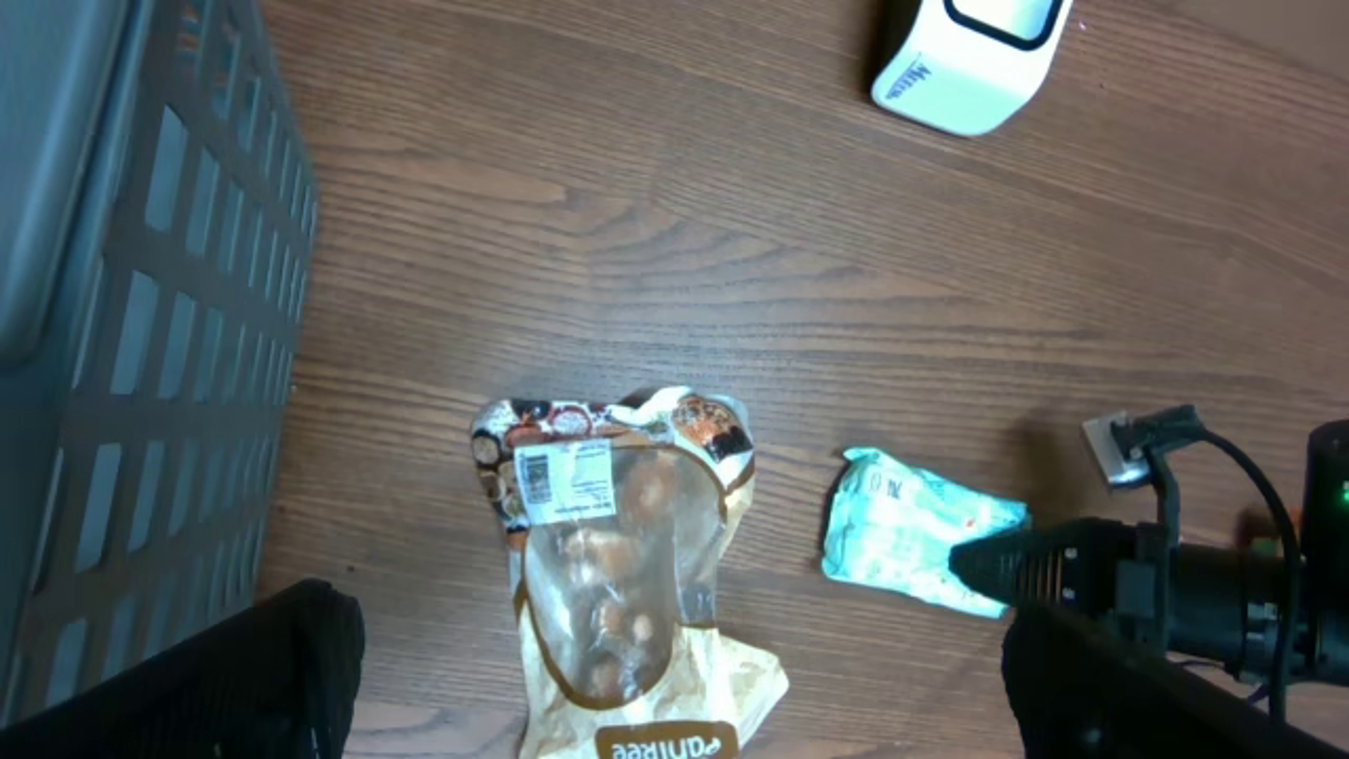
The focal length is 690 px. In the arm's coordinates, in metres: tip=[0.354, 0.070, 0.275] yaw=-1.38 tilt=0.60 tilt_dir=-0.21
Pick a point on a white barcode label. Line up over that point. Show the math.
White barcode label: pixel (563, 471)
Where the gripper would land: (542, 494)
Error right in the picture ≈ 0.009 m
Error up in the picture ≈ 0.011 m
Picture right, in the arm's axes = (cos(yaw), sin(yaw)) = (cos(-1.38), sin(-1.38)) = (0.190, -0.982)
Picture up, in the arm's axes = (-sin(yaw), cos(yaw)) = (0.982, 0.190)
Move = error right · picture right + error up · picture up = 0.009 · (0.190, -0.982) + 0.011 · (0.982, 0.190) = (0.013, -0.007) m
Goal = tip + move = (0.354, 0.070) + (0.013, -0.007) = (0.367, 0.063) m
Distance to move = √(0.013² + (-0.007)²) = 0.015 m
Lined up before the move (within 0.02 m)? 0.015 < 0.02, so yes
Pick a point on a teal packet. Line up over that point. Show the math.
Teal packet: pixel (907, 515)
Where the gripper would land: (542, 494)
Error right in the picture ≈ 0.206 m
Error up in the picture ≈ -0.014 m
Picture right, in the arm's axes = (cos(yaw), sin(yaw)) = (cos(-1.38), sin(-1.38)) = (0.190, -0.982)
Picture up, in the arm's axes = (-sin(yaw), cos(yaw)) = (0.982, 0.190)
Move = error right · picture right + error up · picture up = 0.206 · (0.190, -0.982) + (-0.014) · (0.982, 0.190) = (0.025, -0.205) m
Goal = tip + move = (0.354, 0.070) + (0.025, -0.205) = (0.379, -0.135) m
Distance to move = √(0.025² + (-0.205)²) = 0.207 m
Lined up before the move (within 0.02 m)? 0.207 ≥ 0.02, so no
